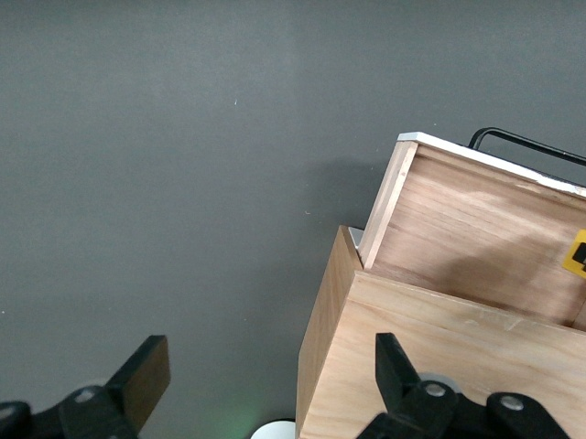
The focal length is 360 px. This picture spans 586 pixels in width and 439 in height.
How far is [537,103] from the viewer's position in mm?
526

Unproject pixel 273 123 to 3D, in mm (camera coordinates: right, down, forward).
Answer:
(-35, -156, 549)

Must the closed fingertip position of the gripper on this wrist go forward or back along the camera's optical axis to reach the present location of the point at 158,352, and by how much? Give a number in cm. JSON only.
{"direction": "back", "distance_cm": 2.3}

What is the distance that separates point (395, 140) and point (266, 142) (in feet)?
0.653

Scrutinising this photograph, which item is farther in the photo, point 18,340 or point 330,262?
point 18,340

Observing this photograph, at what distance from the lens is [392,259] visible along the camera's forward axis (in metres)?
0.469

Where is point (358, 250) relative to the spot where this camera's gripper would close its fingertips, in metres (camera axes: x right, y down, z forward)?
(0.093, -0.027, 0.306)

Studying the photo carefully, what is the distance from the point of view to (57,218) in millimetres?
602

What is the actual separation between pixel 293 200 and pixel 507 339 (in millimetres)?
346

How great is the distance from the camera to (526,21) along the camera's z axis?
50.0 cm

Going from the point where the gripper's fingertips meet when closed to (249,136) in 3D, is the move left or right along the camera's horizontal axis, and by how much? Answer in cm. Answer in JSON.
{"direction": "left", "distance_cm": 6.2}

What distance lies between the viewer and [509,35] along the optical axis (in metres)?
0.505

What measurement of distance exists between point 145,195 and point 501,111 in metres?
0.576

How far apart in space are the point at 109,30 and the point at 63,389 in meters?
0.661

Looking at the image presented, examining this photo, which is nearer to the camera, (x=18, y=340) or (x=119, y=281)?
(x=119, y=281)

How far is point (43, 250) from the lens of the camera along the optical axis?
0.619 m

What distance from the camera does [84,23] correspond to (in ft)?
1.723

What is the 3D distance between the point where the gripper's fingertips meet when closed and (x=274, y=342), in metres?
0.506

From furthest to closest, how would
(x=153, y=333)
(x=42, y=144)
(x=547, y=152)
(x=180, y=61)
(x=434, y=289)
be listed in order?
1. (x=153, y=333)
2. (x=42, y=144)
3. (x=180, y=61)
4. (x=434, y=289)
5. (x=547, y=152)

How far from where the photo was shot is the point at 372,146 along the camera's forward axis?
21.72 inches

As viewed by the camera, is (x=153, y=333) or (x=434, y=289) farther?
(x=153, y=333)

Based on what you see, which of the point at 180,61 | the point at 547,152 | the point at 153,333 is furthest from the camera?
the point at 153,333

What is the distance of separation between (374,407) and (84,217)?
1.772 feet

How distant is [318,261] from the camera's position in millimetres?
602

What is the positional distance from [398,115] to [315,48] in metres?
0.159

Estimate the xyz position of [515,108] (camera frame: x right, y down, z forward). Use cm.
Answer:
(33.1, -17.3, 52.9)

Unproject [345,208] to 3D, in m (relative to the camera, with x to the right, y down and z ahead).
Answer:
(0.081, -0.025, 0.577)
